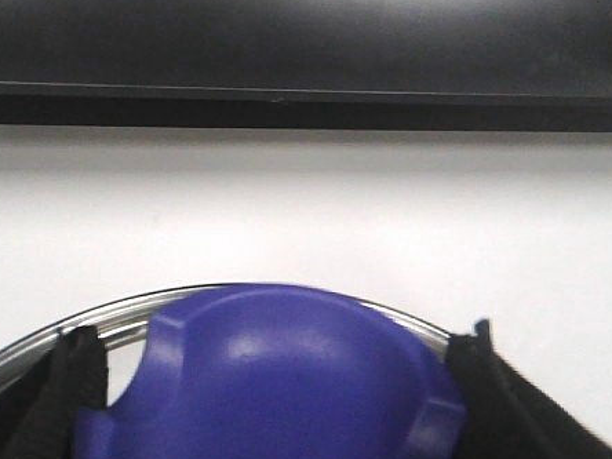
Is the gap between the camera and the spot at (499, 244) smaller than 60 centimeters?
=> yep
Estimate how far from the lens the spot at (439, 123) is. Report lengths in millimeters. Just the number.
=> 385
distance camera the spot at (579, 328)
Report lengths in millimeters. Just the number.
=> 533
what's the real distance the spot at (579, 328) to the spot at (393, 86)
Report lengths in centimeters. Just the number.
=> 27.3
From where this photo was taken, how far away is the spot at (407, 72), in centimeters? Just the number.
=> 37.6
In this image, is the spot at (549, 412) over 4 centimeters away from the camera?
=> yep
